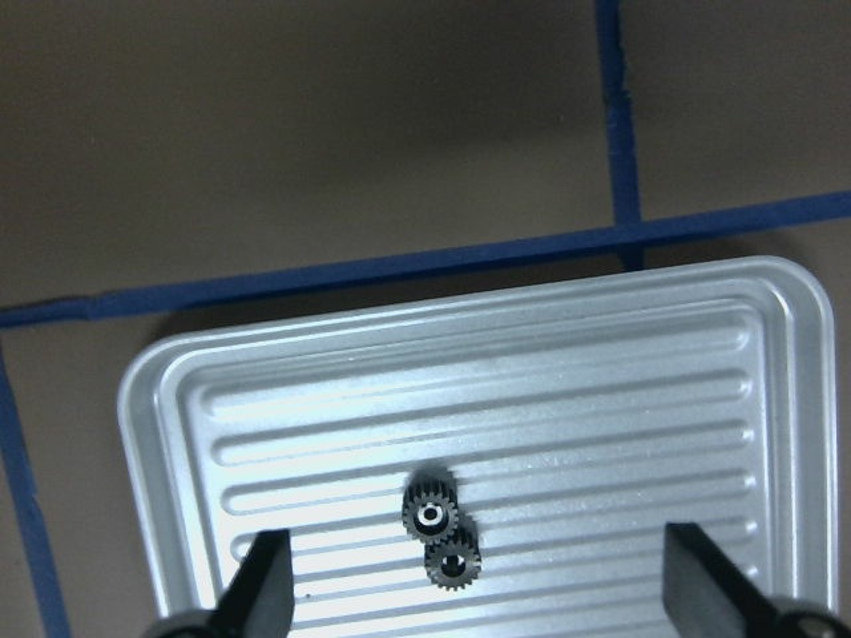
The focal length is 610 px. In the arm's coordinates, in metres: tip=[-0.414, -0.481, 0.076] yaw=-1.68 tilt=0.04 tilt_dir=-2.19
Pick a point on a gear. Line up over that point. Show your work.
Gear: pixel (430, 508)
Spot straight below the gripper: (452, 447)
Error right in the picture ≈ -0.009 m
Error up in the picture ≈ -0.022 m
Picture right, in the arm's axes = (cos(yaw), sin(yaw)) = (cos(-1.68), sin(-1.68)) = (-0.109, -0.994)
Picture up, in the arm's axes = (-sin(yaw), cos(yaw)) = (0.994, -0.109)
Move = error right × picture right + error up × picture up = -0.009 × (-0.109, -0.994) + (-0.022) × (0.994, -0.109) = (-0.021, 0.011) m
New position = tip + move = (-0.414, -0.481) + (-0.021, 0.011) = (-0.435, -0.470) m
Length of the move = √((-0.021)² + 0.011²) = 0.024 m
Lined up already (within 0.02 m)? 0.024 ≥ 0.02, so no
